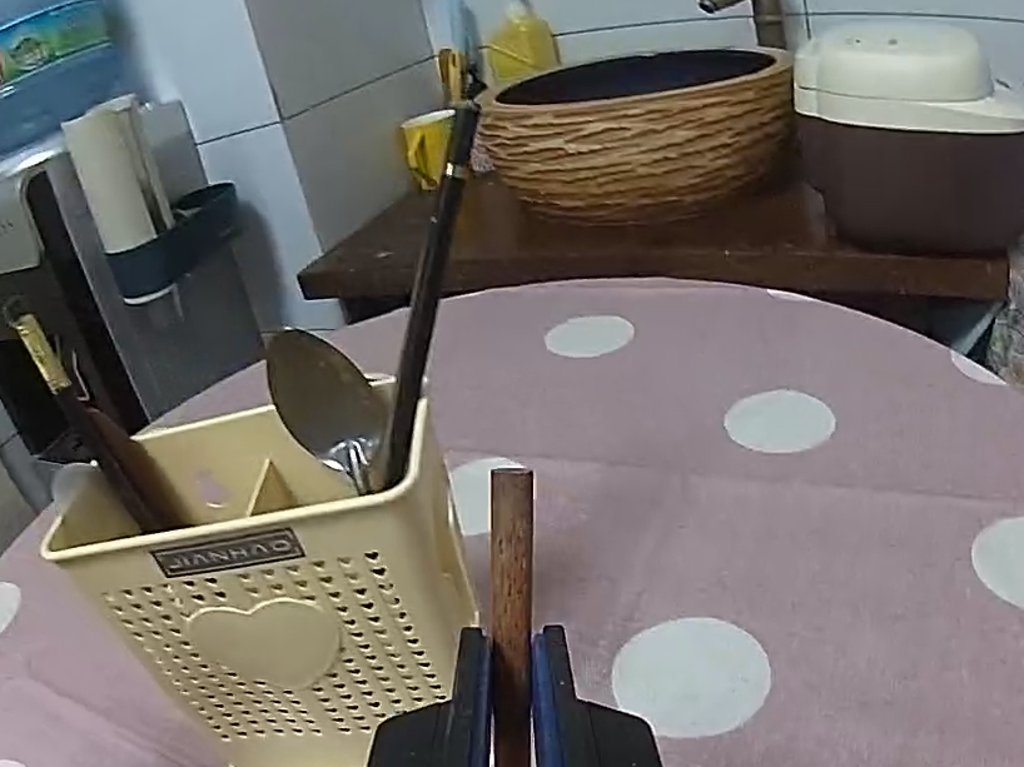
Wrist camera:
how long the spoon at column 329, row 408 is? 5.5 centimetres.
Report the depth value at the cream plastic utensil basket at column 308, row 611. 24.7 centimetres.
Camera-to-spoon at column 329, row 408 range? 26.7 centimetres.
